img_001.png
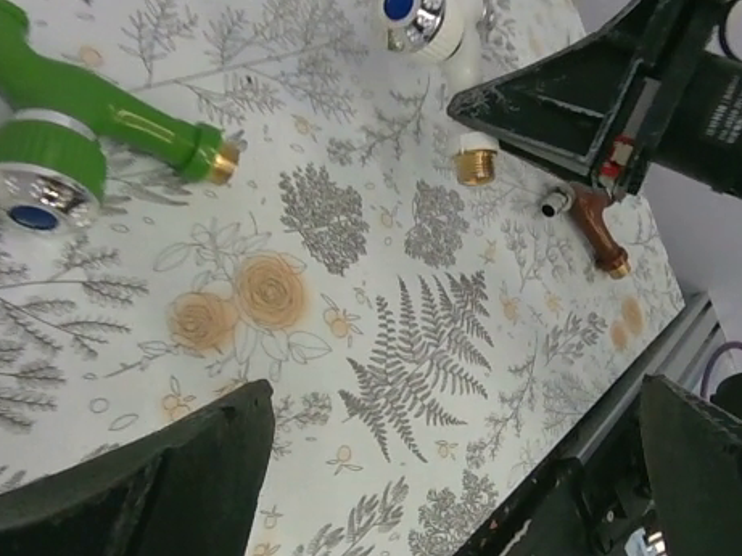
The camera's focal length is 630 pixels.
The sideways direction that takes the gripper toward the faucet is left.
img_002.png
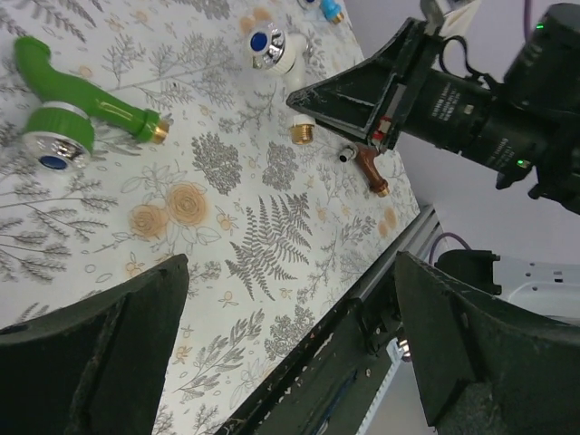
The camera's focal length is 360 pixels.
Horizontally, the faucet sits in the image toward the left.
